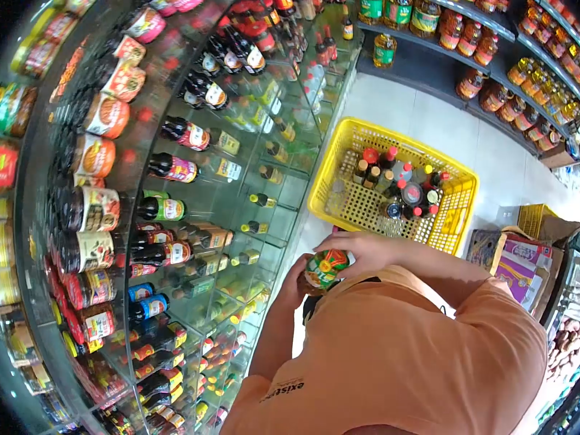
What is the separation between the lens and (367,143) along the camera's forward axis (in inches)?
32.91

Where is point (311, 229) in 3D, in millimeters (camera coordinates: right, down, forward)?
(157, 89, 1610)

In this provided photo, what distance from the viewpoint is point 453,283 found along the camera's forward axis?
0.995 ft

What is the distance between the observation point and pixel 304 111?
1026 millimetres

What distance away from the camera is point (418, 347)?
20.3cm

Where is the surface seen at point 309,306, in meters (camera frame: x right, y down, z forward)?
(0.071, 0.339, 0.797)

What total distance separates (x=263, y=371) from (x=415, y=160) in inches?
37.75

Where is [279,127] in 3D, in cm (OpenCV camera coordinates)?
(-5.1, -40.6, 94.8)

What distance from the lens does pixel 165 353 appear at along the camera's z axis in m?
0.55

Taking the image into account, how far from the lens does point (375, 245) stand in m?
0.39

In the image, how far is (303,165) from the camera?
133.4cm

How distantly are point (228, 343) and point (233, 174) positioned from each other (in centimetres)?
98.4

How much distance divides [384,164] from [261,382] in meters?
0.84

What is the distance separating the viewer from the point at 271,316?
0.48 metres

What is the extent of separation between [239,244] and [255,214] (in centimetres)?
23.0

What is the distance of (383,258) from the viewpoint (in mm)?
380
